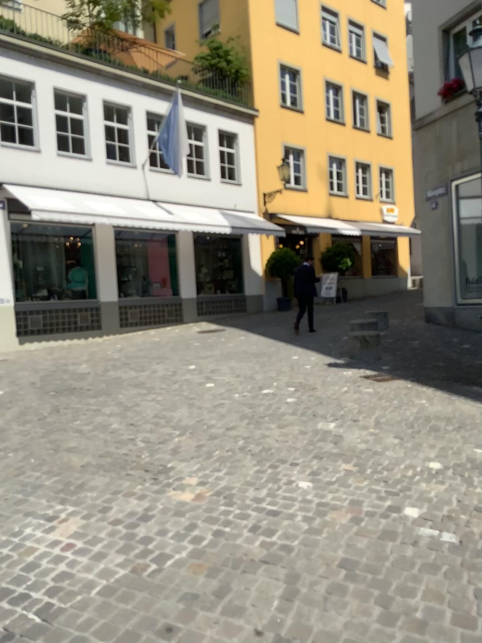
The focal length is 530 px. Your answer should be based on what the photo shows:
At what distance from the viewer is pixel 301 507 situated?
10.5 ft

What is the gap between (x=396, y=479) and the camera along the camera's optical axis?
3.50 metres

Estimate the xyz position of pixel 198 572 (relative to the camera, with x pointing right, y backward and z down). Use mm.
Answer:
(-213, -2574, 1236)

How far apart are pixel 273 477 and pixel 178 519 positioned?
2.63 ft

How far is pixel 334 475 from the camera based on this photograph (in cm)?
363

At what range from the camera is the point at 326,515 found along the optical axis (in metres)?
3.08

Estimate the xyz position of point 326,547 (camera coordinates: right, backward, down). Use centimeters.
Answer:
(44, -274, 118)

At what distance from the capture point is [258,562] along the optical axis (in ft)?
8.63

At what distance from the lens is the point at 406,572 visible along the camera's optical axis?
98.3 inches

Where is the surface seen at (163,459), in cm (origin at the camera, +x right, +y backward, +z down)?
(-62, -413, 110)

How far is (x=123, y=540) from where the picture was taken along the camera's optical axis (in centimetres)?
292

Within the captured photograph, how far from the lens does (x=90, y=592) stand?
247 centimetres

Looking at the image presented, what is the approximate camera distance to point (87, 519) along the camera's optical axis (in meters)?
3.16

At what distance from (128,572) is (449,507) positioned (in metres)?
1.86
